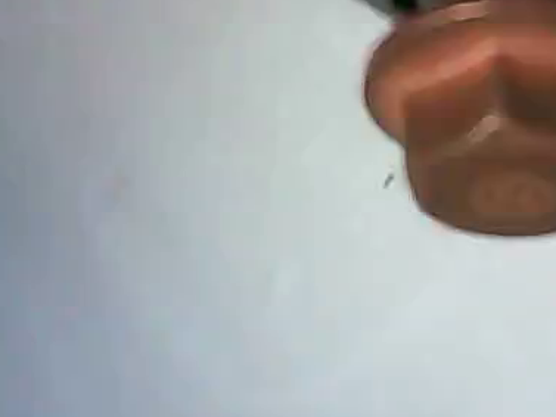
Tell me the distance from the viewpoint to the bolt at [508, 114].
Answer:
6.4 cm
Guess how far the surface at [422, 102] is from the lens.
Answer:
7.1 cm
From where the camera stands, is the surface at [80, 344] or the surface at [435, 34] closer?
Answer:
the surface at [435, 34]
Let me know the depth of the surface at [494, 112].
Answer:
6.4 cm
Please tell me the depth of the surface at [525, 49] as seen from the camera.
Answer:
6.5 cm
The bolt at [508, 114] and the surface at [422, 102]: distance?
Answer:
1.0 cm
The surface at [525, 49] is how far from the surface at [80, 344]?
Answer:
23.6 cm
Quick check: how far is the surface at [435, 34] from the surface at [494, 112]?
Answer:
1.1 cm
